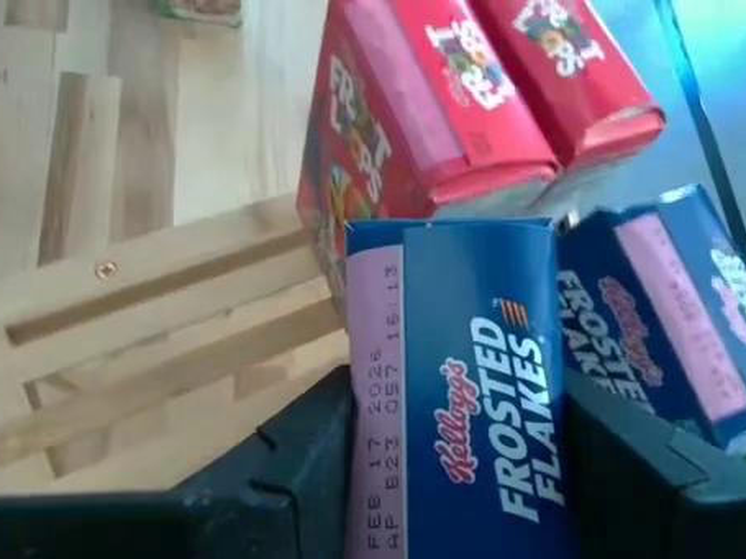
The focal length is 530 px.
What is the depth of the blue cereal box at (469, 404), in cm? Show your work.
Actual size ≈ 3.3 cm
Endpoints: (358, 404), (561, 404)
Size in the image = 561 - 358 = 203 px
Distance = focal length · actual size / size in the image = 530 · 3.3 / 203 = 8.6 cm
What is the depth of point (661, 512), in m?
0.07
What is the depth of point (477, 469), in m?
0.08
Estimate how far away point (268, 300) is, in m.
0.24
